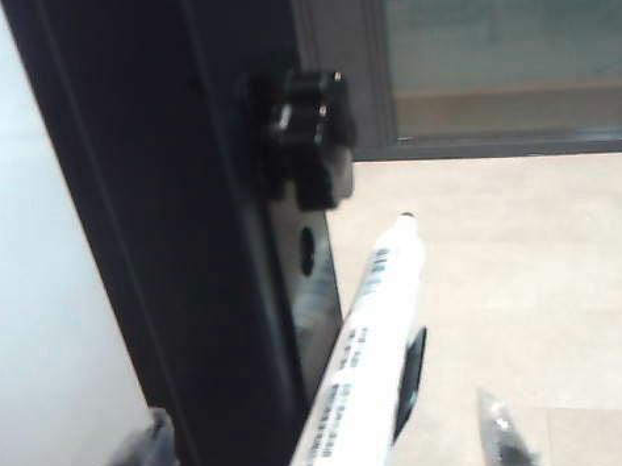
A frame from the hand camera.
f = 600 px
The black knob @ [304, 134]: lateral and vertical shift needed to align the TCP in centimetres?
Left 0.3cm, then up 4.4cm
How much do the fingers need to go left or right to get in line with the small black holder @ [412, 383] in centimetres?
Right 1.4cm
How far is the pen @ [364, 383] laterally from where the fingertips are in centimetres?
Right 0.5cm
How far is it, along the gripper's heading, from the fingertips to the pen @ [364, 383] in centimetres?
About 1.1cm
